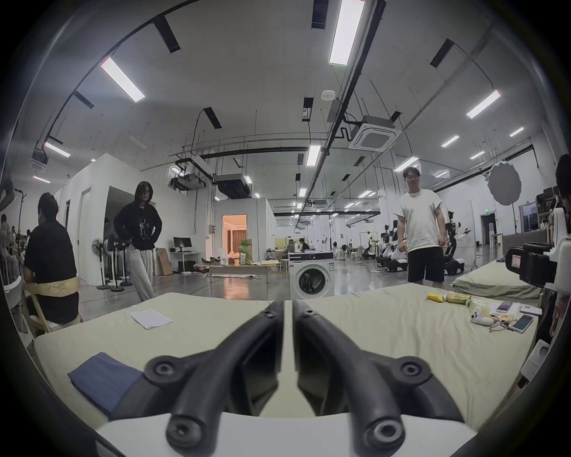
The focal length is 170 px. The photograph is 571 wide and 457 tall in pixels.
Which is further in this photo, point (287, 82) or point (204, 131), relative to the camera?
point (204, 131)

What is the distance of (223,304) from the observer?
3.137ft

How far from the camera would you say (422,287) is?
3.106 ft

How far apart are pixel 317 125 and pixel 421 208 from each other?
5.434m

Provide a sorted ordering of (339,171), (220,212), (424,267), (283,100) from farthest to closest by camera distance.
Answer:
1. (339,171)
2. (220,212)
3. (283,100)
4. (424,267)

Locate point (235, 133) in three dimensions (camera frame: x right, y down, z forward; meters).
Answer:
(-1.979, -3.730, 5.704)

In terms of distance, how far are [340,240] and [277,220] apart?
3466mm

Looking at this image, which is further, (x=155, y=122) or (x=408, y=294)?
(x=155, y=122)

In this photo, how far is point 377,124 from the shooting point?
111.10 inches

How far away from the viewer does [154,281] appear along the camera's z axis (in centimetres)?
347.4

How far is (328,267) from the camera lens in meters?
2.106

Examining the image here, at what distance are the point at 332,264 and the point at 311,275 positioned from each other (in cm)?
31.6

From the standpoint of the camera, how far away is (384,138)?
3.144 meters

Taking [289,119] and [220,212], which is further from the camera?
[220,212]

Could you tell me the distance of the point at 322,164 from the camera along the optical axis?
5.499m

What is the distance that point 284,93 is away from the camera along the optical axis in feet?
13.023

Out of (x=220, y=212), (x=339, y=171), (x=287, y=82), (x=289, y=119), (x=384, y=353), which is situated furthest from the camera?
(x=339, y=171)

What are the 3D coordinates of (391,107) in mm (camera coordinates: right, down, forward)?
(3582, -4121, 4010)

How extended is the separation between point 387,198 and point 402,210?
5.943 meters

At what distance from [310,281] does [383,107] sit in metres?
5.967

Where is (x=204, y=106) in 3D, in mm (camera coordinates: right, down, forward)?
(-2625, -3926, 4064)

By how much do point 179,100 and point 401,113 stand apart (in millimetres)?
7408

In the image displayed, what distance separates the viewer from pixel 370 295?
1.004 meters
